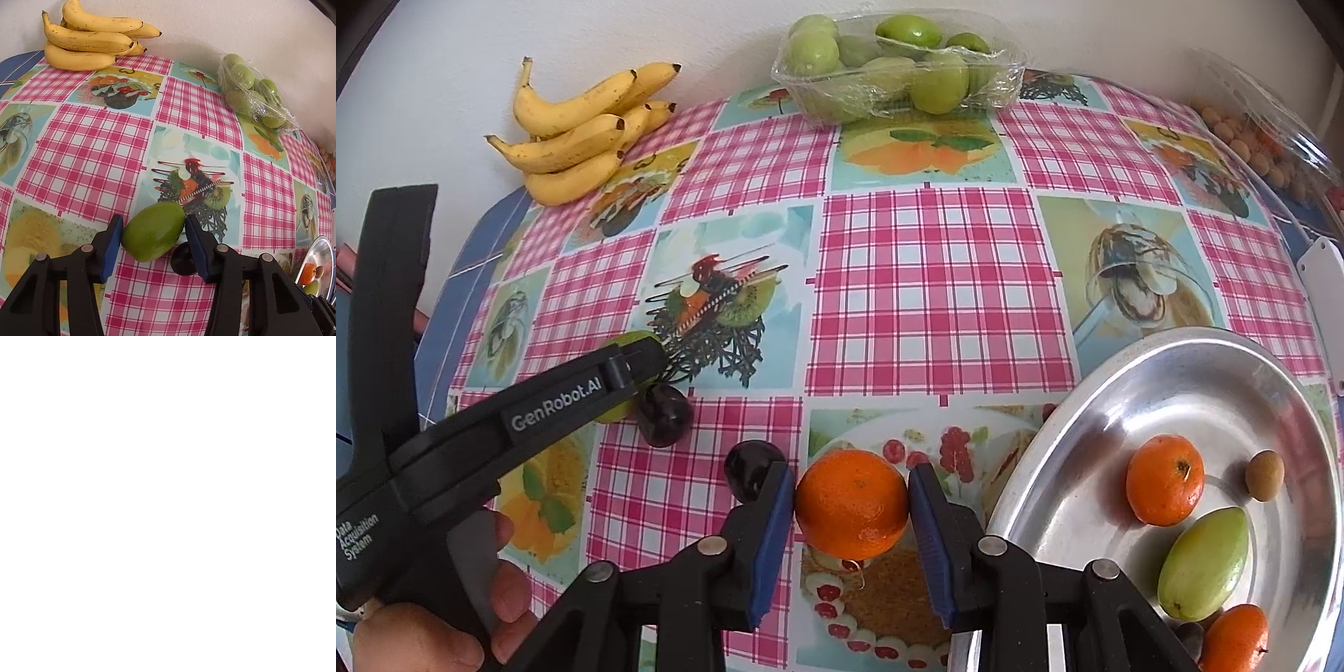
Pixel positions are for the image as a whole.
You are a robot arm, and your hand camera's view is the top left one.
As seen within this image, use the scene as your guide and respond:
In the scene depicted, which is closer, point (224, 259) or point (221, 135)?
point (224, 259)

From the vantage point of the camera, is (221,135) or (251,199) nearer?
(251,199)

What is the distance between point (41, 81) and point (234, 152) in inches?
13.01

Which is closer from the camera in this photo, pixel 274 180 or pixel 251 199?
pixel 251 199

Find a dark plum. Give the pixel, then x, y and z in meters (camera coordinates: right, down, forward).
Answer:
(183,261), at (0.014, 0.072, 0.107)

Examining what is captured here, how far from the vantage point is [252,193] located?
0.580ft

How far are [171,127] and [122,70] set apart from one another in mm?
146

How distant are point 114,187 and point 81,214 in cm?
3.9

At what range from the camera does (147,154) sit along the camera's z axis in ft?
0.529

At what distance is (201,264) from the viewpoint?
0.074m

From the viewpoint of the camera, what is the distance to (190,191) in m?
0.157

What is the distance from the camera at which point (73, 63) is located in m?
0.185

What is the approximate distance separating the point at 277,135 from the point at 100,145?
12.35 inches

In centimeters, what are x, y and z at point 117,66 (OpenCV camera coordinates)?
(-8.4, -18.1, 22.9)

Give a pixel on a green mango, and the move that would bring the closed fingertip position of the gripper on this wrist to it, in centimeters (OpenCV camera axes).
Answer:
[153, 231], offset (0.4, 0.0, -2.7)

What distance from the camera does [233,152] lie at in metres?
0.196

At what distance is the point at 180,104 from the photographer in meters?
0.209

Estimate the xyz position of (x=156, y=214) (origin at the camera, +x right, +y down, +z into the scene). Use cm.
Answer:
(-0.8, 3.3, 10.8)

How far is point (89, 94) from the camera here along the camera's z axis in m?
0.180
